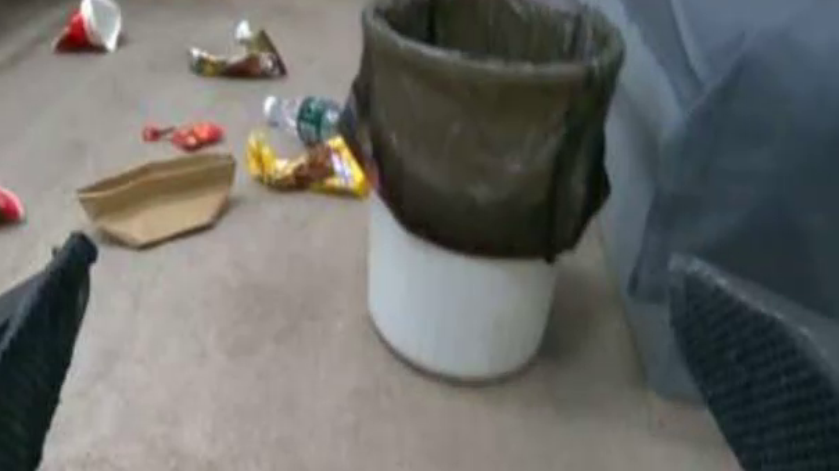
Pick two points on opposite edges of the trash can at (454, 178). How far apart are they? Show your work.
Actual size ≈ 22.6 cm
Endpoints: (366, 169), (605, 196)
Size in pixels = √((605 - 366)² + (196 - 169)²) = 241 px
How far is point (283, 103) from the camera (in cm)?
109.4
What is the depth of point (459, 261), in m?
0.624
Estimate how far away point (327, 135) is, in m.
1.036
